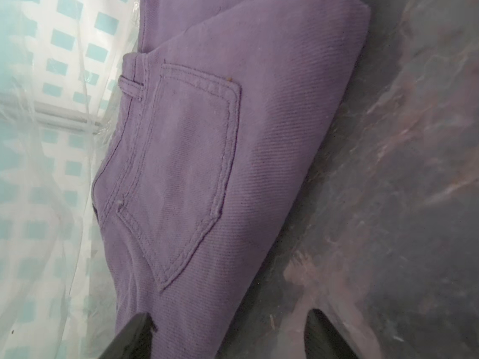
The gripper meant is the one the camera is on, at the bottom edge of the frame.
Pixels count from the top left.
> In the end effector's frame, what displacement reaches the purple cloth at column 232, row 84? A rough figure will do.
Right 1 millimeter, up 61 millimeters, forward 85 millimeters
